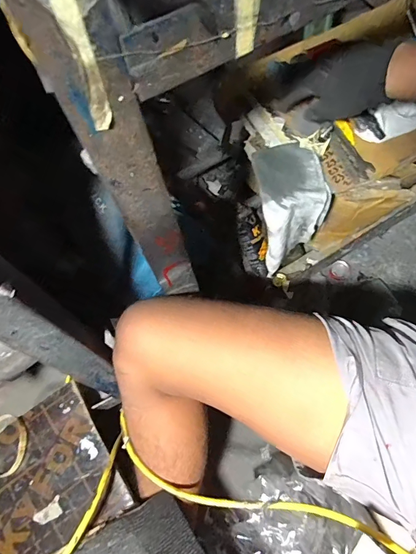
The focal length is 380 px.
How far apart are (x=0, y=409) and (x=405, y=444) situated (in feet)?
2.676

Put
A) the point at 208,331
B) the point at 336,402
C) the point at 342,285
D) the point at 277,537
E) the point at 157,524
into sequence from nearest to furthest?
the point at 336,402 < the point at 208,331 < the point at 157,524 < the point at 277,537 < the point at 342,285

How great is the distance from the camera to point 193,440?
0.519 meters

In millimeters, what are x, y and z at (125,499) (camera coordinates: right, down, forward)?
(-121, 330, 543)

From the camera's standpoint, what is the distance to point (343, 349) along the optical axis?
0.411m

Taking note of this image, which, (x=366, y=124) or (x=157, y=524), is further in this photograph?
(x=366, y=124)

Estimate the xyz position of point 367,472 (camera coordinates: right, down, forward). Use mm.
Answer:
(181, 221, 399)

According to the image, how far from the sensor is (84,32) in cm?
22.7

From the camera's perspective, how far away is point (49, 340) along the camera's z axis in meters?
0.399

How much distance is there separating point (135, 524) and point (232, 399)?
23.6cm

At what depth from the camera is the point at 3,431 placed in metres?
0.609

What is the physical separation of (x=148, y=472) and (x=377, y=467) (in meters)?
0.305

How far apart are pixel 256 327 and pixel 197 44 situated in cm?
28.5

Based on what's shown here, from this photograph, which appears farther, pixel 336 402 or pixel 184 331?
pixel 184 331

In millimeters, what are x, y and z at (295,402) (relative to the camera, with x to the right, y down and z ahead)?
(99, 142, 409)

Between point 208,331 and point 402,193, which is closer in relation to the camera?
point 208,331

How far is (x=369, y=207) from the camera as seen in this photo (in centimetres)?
63.4

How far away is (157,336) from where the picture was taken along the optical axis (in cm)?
45.4

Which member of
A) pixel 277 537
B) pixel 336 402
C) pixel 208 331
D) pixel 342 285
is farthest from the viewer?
pixel 342 285

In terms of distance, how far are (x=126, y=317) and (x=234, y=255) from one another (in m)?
0.408

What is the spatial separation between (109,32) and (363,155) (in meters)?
0.443

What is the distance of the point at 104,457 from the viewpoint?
0.573m

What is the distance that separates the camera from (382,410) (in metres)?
0.385
